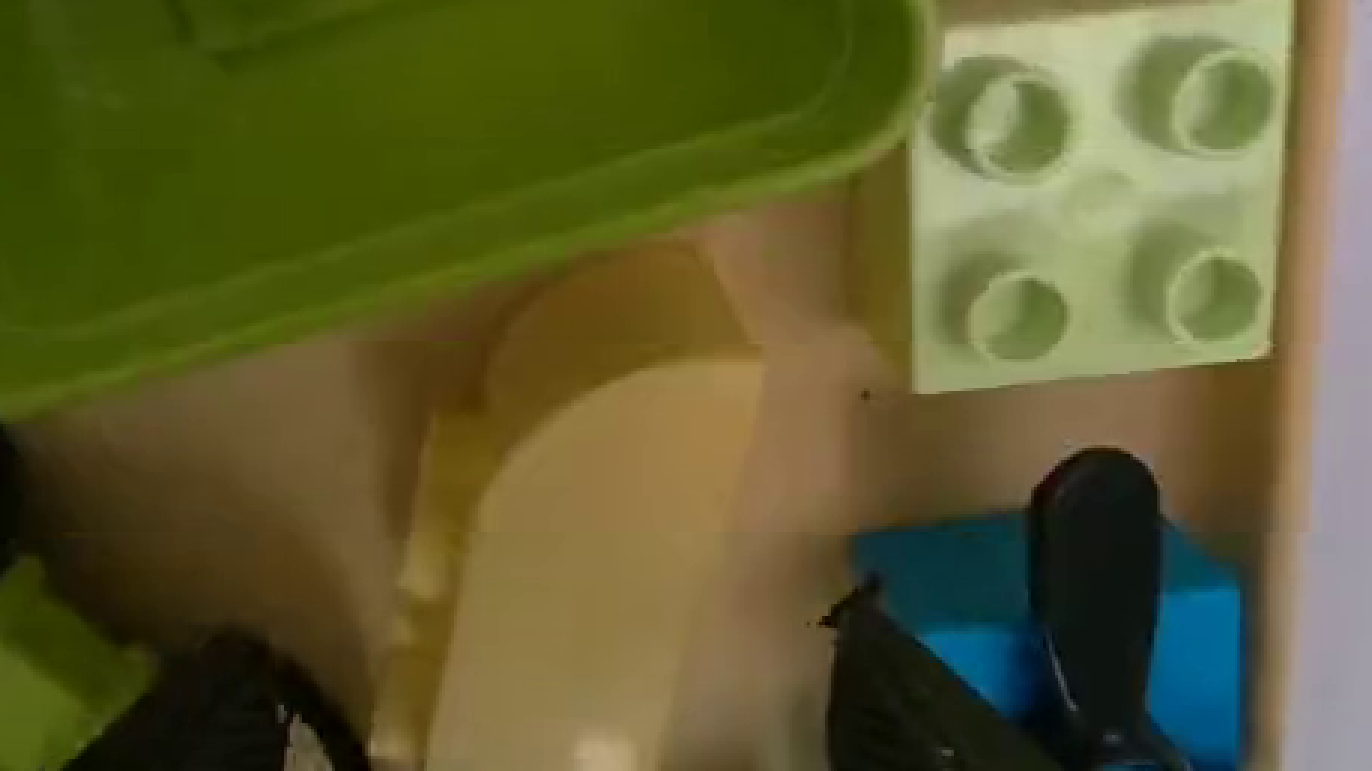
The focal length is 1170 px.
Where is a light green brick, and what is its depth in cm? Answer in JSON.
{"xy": [1104, 186], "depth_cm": 9.6}
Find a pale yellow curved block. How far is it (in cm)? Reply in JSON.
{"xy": [590, 608], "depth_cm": 9.2}
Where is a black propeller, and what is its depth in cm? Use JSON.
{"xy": [1104, 664], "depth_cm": 10.2}
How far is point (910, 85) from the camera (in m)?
0.064
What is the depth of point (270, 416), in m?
0.122
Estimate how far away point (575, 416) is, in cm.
8.8
